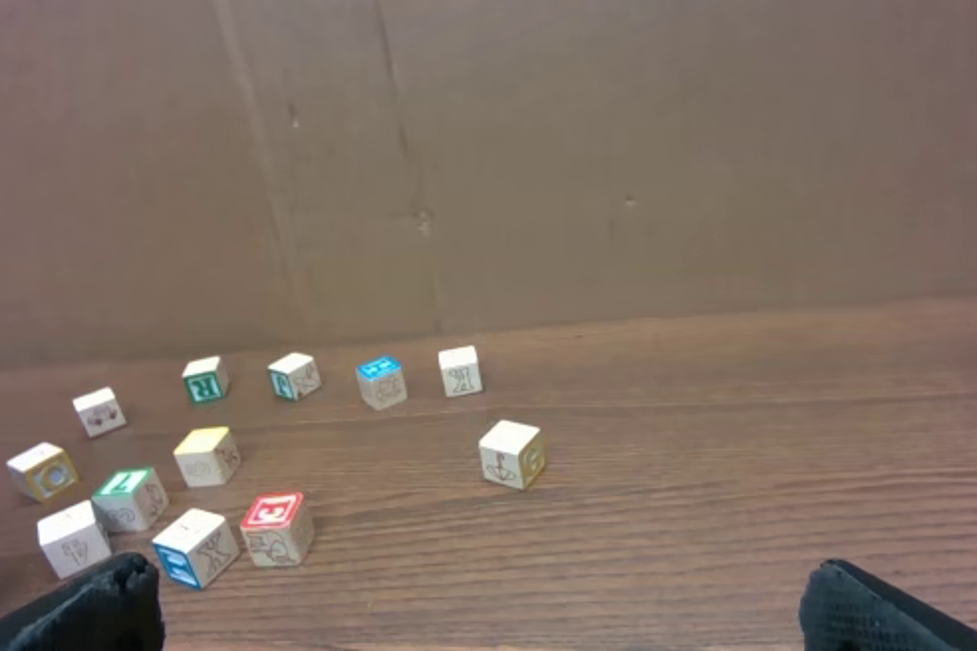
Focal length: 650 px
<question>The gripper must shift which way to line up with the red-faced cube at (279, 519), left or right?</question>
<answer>left</answer>
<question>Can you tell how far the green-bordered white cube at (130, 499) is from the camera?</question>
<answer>~41.8 centimeters</answer>
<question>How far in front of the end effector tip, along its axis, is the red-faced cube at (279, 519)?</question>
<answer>~22.4 centimeters</answer>
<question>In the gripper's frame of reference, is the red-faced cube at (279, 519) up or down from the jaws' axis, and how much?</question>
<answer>down: 16.8 centimeters</answer>
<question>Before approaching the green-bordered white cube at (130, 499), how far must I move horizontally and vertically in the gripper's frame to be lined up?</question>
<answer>left: 24.1 centimeters, then down: 18.8 centimeters</answer>
